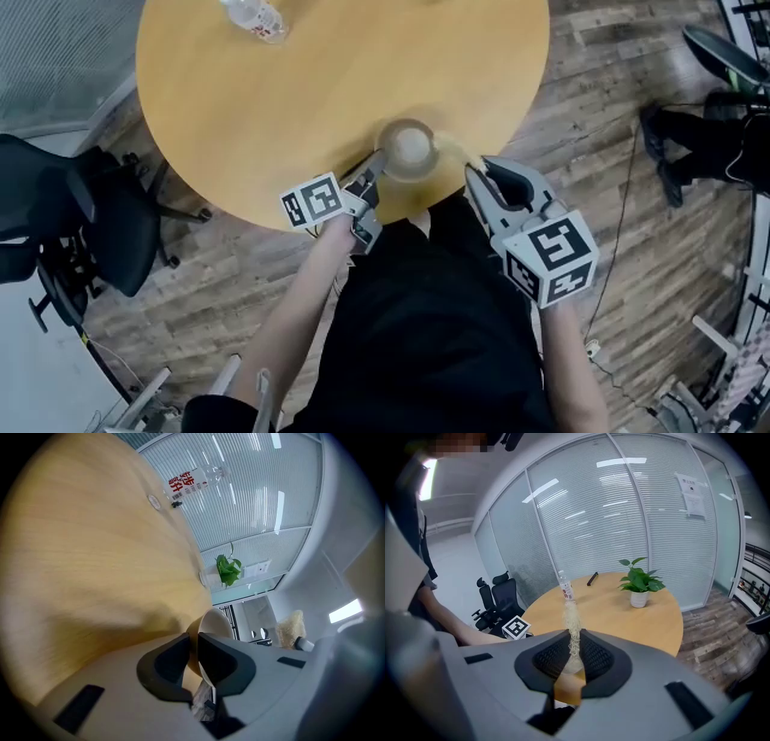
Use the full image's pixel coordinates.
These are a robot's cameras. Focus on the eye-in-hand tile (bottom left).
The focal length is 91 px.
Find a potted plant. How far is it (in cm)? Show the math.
Pixel: (227, 571)
Opposite edges: (216, 563), (234, 582)
Size in pixels = sqrt((234 - 216)^2 + (582 - 563)^2) = 26 px
Actual size: about 11.7 cm
Distance = focal length * actual size / size in pixels = 91 * 11.7 / 26 = 41.0 cm
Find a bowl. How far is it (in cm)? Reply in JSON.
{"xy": [214, 622], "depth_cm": 15.3}
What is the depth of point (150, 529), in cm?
16.0
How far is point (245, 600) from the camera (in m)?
2.41
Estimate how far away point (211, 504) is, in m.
0.59
